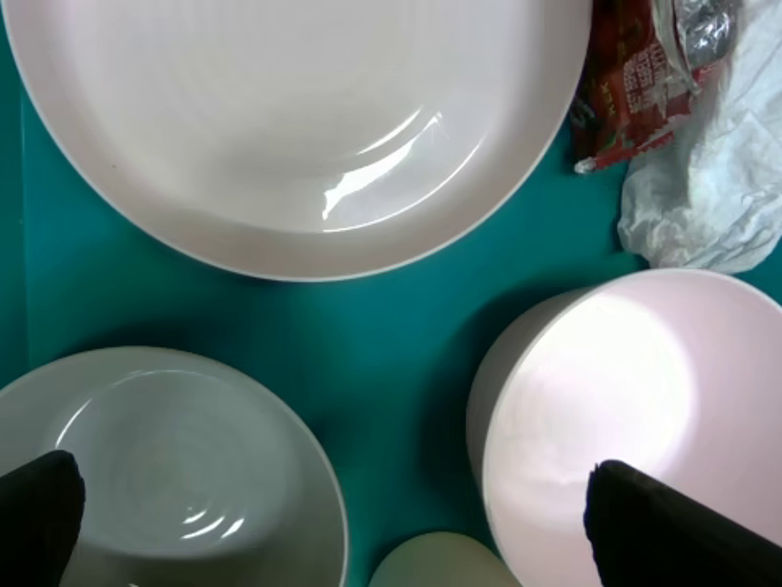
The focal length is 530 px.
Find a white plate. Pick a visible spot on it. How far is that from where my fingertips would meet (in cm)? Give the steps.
Where the fingertips would meet: at (332, 482), depth ≈ 9.5 cm
White plate: at (305, 132), depth ≈ 18.7 cm
Forward = object depth - fingertip depth = 18.7 - 9.5 = 9.2 cm
Right of the fingertips ≈ -1.0 cm
Down from the fingertips ≈ -9.1 cm
Distance = √(forward² + right² + down²) = √(9.2² + (-1.0)² + (-9.1)²) = 13.0 cm
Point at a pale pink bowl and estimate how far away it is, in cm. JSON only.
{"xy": [652, 372], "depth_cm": 20.9}
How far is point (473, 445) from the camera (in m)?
0.180
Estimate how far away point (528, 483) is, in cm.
20.9
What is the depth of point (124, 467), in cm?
19.1
